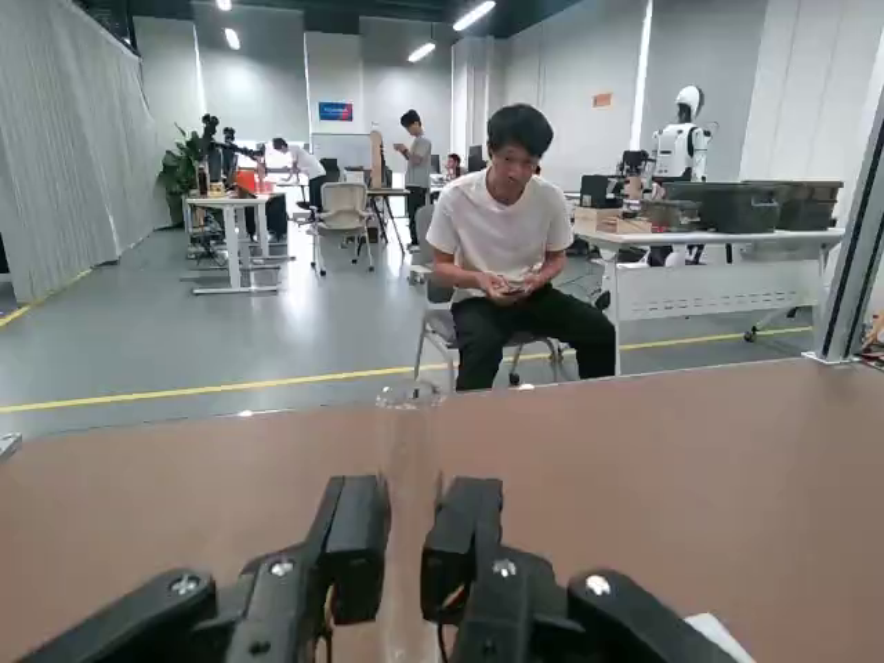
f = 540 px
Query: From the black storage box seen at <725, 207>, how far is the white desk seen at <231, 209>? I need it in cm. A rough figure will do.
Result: Estimated: 341 centimetres.
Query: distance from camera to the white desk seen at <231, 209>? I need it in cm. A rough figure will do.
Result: Depth: 411 centimetres.
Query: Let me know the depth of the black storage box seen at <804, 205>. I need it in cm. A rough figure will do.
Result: Roughly 257 centimetres from the viewpoint.
